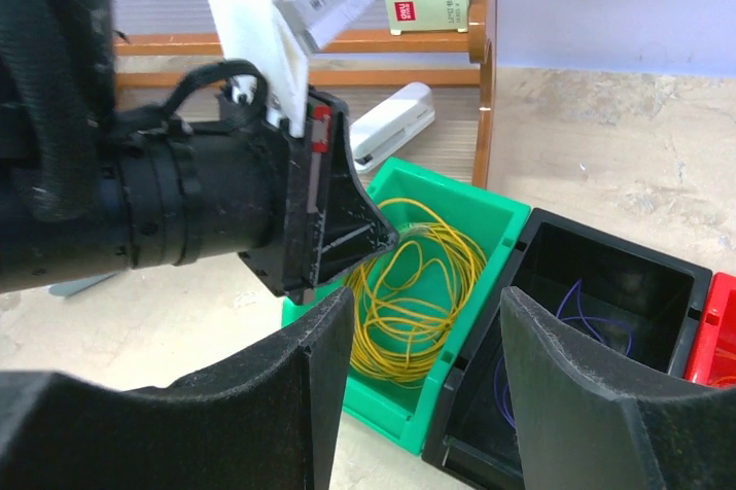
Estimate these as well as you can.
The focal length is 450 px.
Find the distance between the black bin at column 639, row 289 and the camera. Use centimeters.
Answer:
31.6 centimeters
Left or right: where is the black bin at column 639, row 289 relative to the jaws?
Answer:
right
